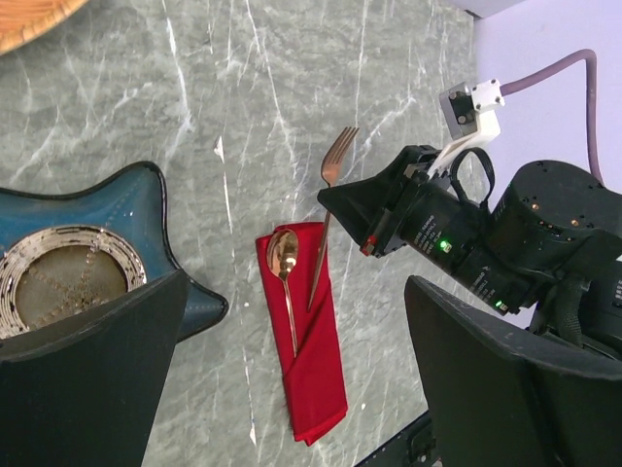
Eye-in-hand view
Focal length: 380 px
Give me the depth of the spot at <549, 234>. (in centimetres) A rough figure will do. 22
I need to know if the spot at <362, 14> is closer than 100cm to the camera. Yes.
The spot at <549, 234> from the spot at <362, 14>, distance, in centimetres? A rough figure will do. 44
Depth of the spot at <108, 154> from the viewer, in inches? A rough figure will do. 12
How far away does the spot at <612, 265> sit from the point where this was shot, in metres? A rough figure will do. 0.27
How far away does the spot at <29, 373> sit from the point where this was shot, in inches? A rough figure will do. 3
